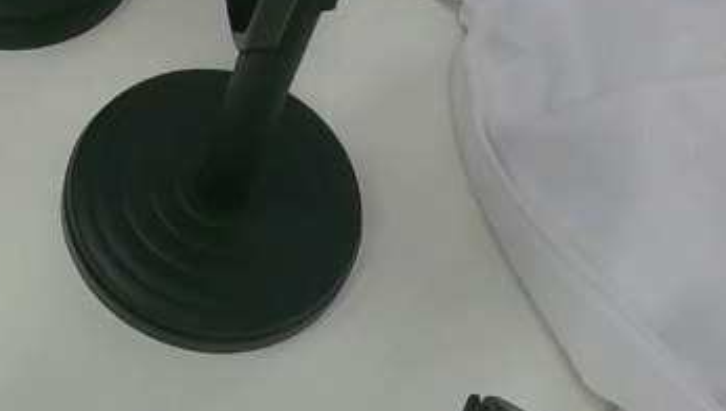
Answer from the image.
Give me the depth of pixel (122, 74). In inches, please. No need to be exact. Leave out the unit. 14
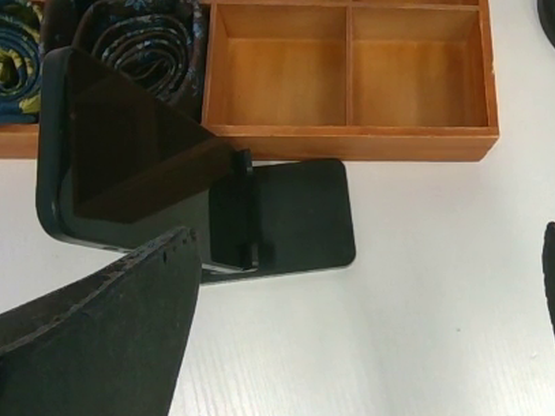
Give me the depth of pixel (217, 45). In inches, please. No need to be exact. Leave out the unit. 15
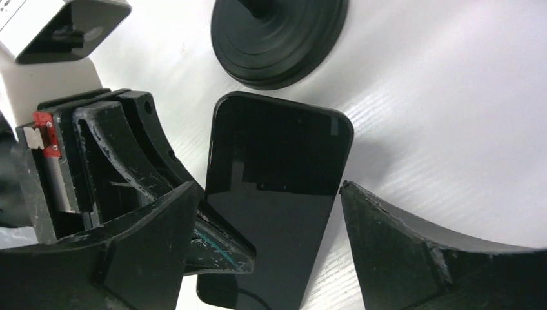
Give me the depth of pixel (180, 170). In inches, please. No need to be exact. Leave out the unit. 7
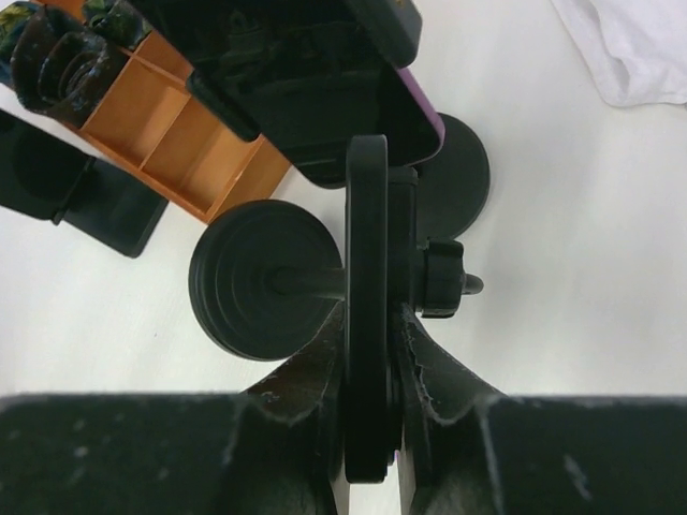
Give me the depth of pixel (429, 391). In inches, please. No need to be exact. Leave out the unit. 3
